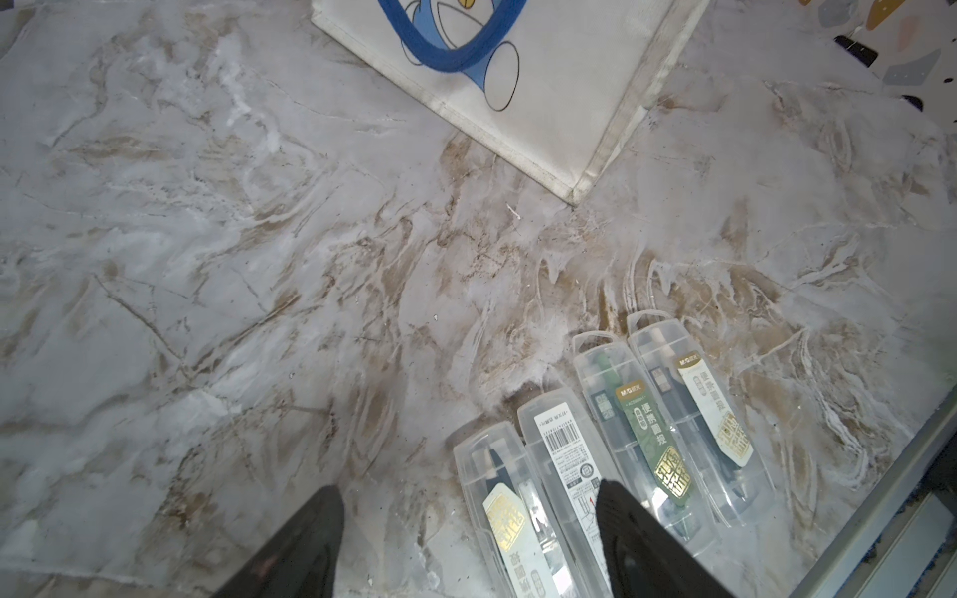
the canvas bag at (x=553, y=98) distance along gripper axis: 21.6 cm
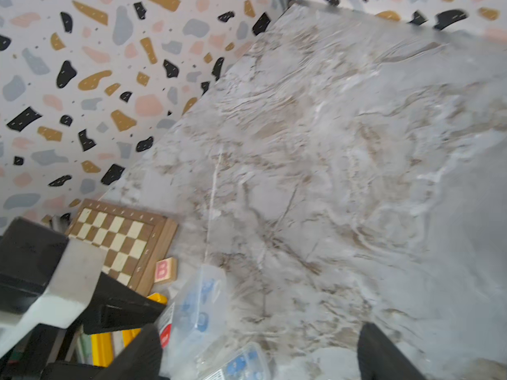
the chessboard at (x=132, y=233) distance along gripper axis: 30.8 cm
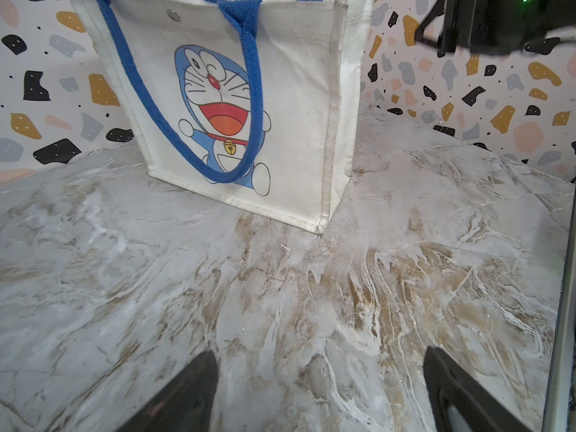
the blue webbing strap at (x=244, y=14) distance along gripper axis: 17.8 cm
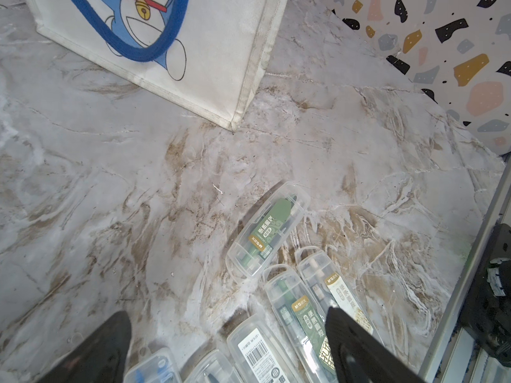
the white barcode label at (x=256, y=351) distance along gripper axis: 6.2 cm
